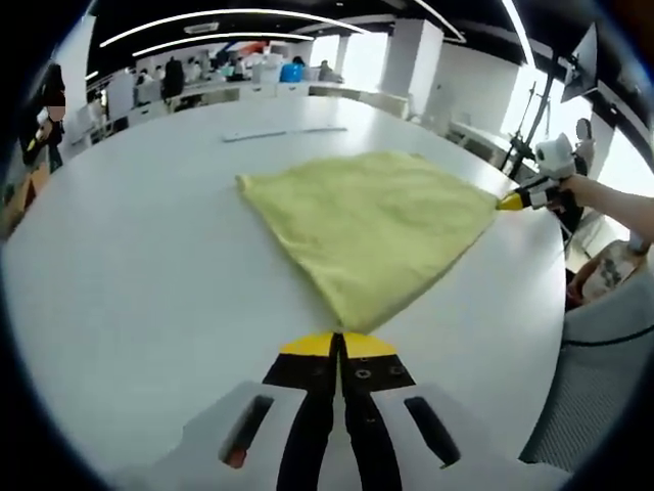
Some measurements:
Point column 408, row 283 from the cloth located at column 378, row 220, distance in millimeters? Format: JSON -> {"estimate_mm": 77}
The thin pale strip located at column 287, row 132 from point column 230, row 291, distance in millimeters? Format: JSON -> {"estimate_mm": 370}
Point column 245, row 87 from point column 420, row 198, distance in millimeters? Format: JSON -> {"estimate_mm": 2218}
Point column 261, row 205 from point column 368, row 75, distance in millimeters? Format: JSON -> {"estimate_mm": 5457}
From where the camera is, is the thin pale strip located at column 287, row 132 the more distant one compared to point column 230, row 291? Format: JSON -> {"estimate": true}
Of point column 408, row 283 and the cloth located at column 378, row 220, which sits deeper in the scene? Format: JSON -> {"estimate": "cloth located at column 378, row 220"}
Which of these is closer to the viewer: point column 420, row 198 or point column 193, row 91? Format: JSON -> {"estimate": "point column 420, row 198"}
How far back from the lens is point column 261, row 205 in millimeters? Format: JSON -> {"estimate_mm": 203}
